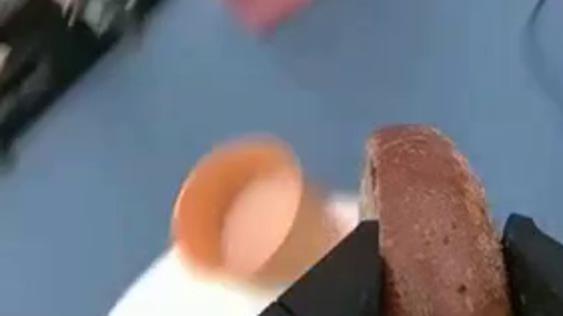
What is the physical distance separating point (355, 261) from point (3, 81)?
655 mm

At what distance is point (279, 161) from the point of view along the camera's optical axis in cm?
37.3

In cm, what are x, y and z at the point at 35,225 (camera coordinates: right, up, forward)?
(-20.5, -5.6, 59.1)

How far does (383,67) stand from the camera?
1.580 ft

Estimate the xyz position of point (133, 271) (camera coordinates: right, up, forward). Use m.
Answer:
(-0.109, -0.085, 0.516)

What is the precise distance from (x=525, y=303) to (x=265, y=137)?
0.426 metres

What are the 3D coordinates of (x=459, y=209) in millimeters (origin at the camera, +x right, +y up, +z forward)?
(27, -8, 97)

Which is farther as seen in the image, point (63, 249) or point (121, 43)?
point (121, 43)

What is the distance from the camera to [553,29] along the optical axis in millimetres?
424

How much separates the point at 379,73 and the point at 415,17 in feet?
0.175

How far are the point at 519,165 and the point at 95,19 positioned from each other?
1.389 feet

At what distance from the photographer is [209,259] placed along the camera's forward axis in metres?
0.369

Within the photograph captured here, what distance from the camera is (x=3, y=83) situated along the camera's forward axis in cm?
67.5

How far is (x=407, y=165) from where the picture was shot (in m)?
0.106

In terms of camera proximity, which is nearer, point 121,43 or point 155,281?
point 155,281

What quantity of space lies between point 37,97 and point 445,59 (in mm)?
391

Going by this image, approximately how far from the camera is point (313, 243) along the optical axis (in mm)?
358

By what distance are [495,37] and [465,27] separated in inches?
1.00

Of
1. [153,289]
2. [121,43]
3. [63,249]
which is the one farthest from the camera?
[121,43]

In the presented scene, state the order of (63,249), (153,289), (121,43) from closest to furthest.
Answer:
(153,289), (63,249), (121,43)

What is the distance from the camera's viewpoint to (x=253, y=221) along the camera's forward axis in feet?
1.272

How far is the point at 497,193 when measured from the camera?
1.301 feet
